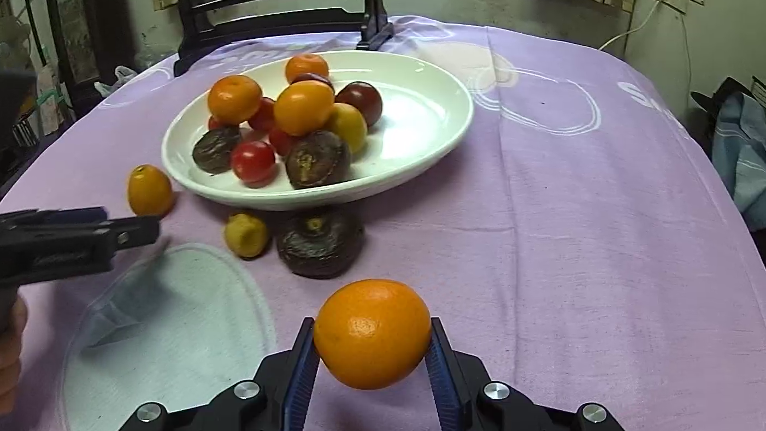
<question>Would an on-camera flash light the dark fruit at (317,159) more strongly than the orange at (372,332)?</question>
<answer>no</answer>
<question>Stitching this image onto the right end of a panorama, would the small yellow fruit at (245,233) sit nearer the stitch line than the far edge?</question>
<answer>yes</answer>
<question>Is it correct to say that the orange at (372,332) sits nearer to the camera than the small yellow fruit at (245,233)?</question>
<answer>yes</answer>
